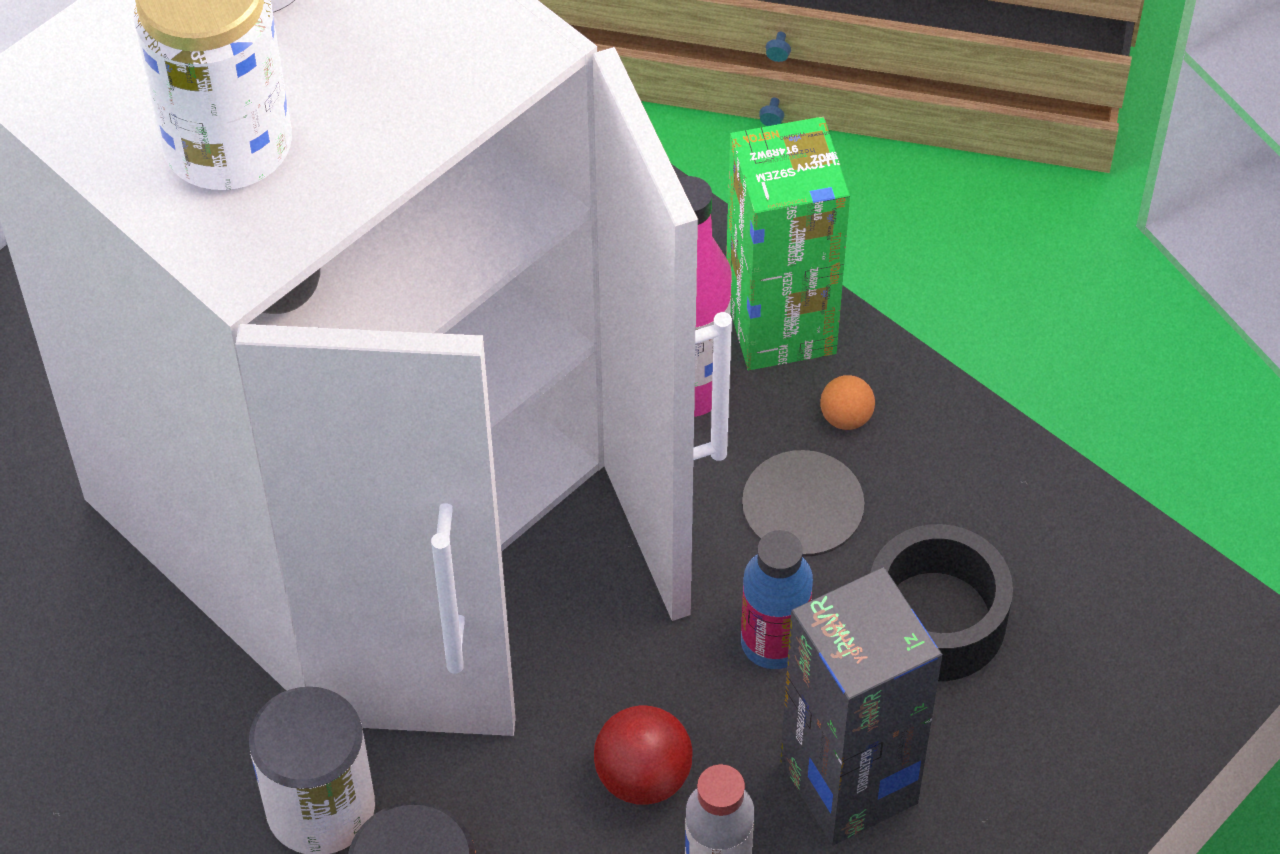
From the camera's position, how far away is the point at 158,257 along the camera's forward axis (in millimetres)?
1732

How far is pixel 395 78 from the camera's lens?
1804 mm

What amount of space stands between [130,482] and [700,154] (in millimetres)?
1362

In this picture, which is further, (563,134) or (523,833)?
(523,833)

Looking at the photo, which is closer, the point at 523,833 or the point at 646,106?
the point at 523,833

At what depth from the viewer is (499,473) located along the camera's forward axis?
7.193ft

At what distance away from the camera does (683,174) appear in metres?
2.352

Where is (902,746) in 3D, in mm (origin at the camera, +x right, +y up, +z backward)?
(170, -207, -1964)

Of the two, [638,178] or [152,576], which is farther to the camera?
[152,576]

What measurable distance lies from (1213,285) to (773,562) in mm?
1320

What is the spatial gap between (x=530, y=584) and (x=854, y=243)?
1.187 meters

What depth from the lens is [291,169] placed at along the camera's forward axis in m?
1.767

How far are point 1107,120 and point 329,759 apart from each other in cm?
165.1

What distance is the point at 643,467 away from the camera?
6.758ft

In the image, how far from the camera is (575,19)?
10.831 ft

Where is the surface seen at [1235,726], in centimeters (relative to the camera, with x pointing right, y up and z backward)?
(41.1, -20.7, -208.7)

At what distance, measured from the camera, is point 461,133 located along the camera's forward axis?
1.781 metres
